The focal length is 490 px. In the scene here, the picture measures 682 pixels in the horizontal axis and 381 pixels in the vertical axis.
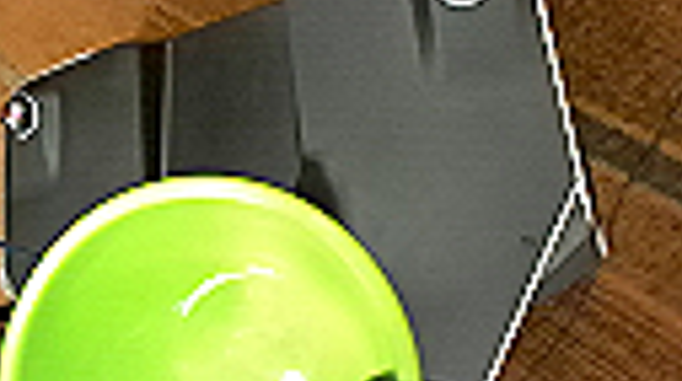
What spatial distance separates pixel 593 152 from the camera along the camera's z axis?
63.2cm

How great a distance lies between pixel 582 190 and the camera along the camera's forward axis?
1.191ft

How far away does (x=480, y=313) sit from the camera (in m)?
0.375

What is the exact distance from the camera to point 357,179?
429 mm

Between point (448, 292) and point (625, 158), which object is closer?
point (448, 292)

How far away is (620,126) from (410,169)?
368mm

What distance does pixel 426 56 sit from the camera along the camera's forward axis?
41.5 centimetres

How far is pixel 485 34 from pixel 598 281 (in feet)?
1.270

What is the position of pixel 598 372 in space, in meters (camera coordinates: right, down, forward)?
(0.324, 0.230, 0.619)

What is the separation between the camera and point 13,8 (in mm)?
977

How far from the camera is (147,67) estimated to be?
1.875 ft

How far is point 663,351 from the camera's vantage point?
597 millimetres

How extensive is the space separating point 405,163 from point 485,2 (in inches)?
5.86

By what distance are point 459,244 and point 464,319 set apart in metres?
0.058

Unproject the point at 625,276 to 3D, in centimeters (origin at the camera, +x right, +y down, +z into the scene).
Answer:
(35.2, 10.7, 60.9)

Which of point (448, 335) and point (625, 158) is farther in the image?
point (625, 158)

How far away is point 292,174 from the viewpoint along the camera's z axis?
0.473 meters

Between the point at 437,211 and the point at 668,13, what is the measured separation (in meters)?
0.457

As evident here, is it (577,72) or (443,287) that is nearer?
(443,287)

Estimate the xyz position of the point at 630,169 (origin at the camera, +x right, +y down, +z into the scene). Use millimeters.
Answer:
(364, -27, 616)

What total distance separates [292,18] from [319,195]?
7.01 inches
